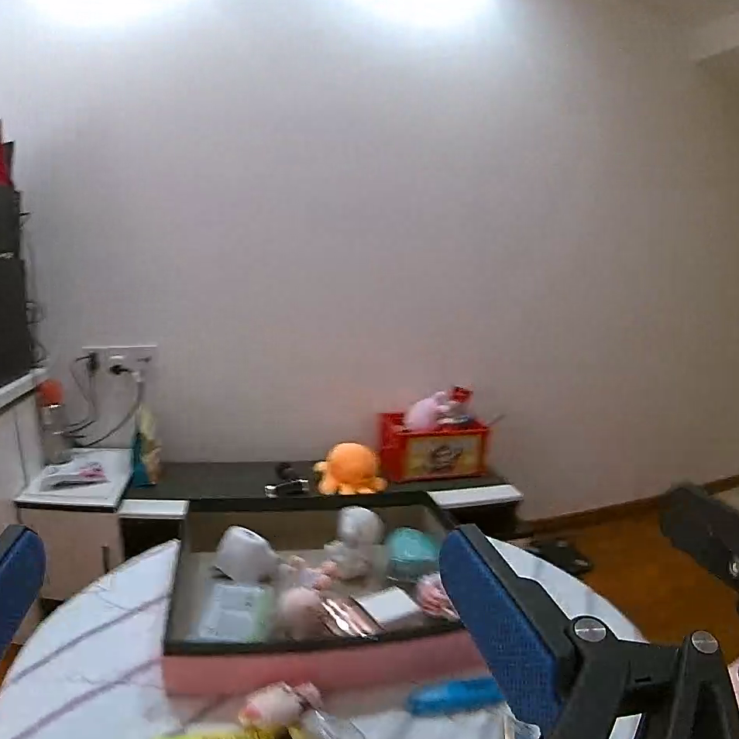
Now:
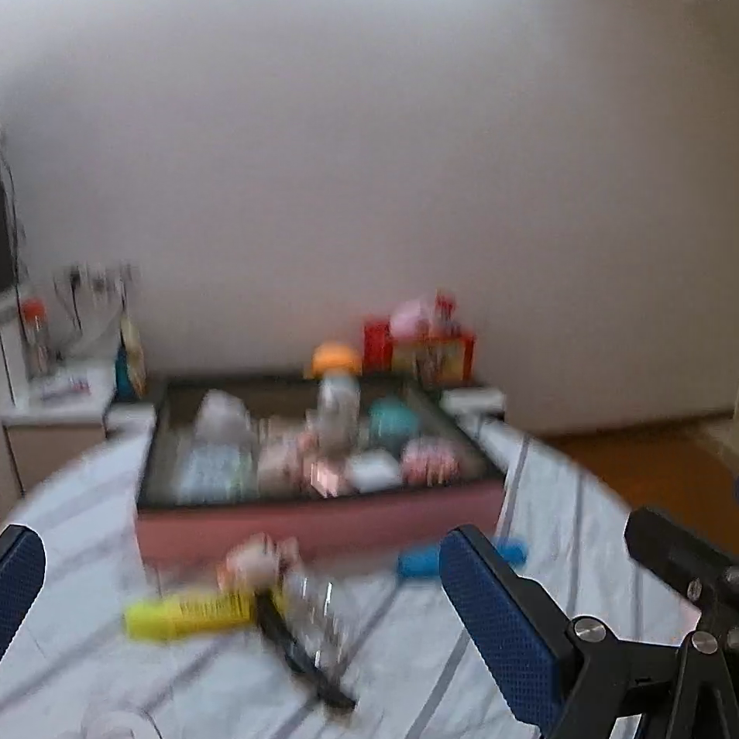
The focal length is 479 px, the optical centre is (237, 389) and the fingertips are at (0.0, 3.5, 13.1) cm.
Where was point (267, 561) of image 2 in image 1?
[287, 704]
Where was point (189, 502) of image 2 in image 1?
[212, 639]
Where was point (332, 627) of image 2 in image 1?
out of view
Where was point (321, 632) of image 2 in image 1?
out of view
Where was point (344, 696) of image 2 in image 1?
out of view
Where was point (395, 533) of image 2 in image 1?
[407, 671]
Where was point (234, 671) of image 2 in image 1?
out of view
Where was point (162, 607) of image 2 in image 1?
out of view
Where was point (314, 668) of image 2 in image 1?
out of view
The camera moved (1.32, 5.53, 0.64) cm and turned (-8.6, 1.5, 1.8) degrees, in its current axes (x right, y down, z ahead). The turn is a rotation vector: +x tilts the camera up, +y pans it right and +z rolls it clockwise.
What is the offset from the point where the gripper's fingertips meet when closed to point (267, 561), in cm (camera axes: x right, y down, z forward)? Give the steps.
Same point in image 1: (287, 704)
Lens distortion: too large to triangulate
Depth by eye ≈ 28.0 cm
Right of the camera ≈ 1.8 cm
Down from the camera ≈ 10.6 cm
Offset = (right, down, depth) - fingertips = (1.8, 10.6, 28.0) - (0.0, 3.5, 13.1) = (1.8, 7.1, 14.9) cm
Between the fingers? no
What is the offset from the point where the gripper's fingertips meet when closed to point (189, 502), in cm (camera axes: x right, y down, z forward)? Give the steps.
Same point in image 1: (212, 639)
Lens distortion: too large to triangulate
Depth by eye ≈ 30.9 cm
Right of the camera ≈ -3.2 cm
Down from the camera ≈ 7.4 cm
Offset = (right, down, depth) - fingertips = (-3.2, 7.4, 30.9) - (0.0, 3.5, 13.1) = (-3.2, 3.9, 17.8) cm
Between the fingers? no
